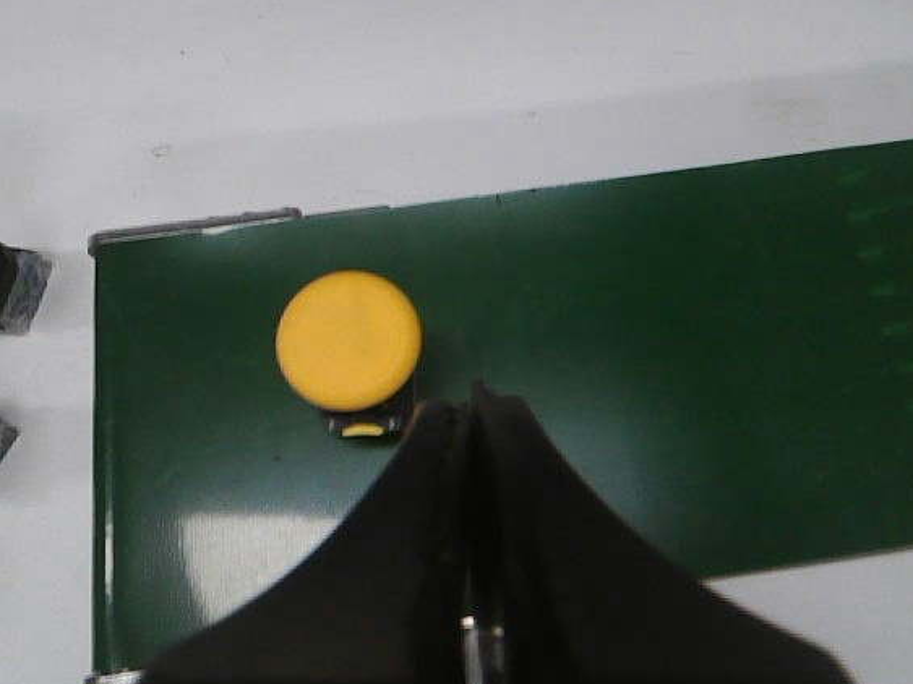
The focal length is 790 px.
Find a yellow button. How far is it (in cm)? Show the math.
Position in the image: (347, 342)
Edges: (297, 391), (398, 290)
Size in the image = sqrt((398 - 297)^2 + (391 - 290)^2) = 143 px
Physical size ≈ 4.0 cm
Depth = focal length * physical size / size in the image = 790 * 4.0 / 143 = 22.1 cm
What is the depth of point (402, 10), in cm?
41.2
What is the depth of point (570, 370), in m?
0.284
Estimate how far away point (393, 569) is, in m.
0.072
